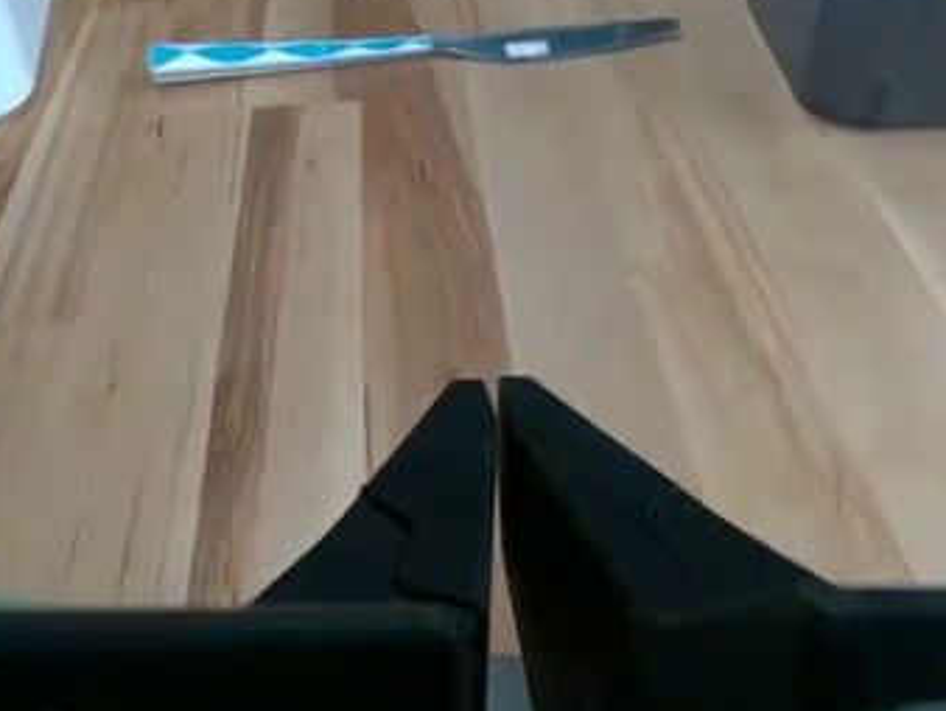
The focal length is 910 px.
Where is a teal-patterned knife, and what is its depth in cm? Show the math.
Position in the image: (418, 51)
Endpoints: (149, 64), (674, 37)
Span in pixels = √((674 − 149)² + (64 − 37)²) = 526 px
True span ≈ 22.9 cm
Distance = focal length × true span ÷ span in pixels = 910 × 22.9 ÷ 526 = 39.6 cm
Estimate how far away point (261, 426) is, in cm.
25.8
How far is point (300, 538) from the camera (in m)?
0.23
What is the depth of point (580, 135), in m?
0.35
